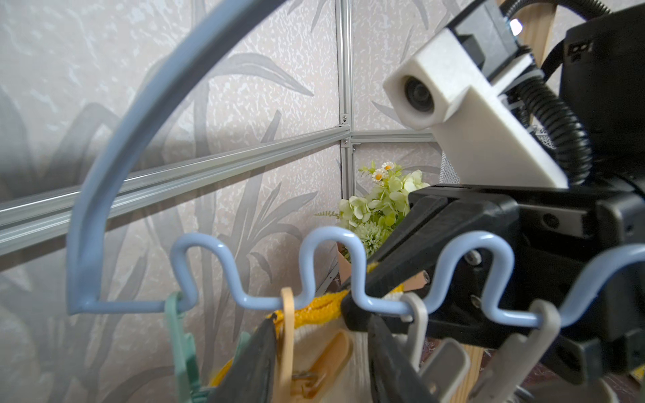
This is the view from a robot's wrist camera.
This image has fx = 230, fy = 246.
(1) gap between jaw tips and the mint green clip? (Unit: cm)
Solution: Distance is 6.0 centimetres.
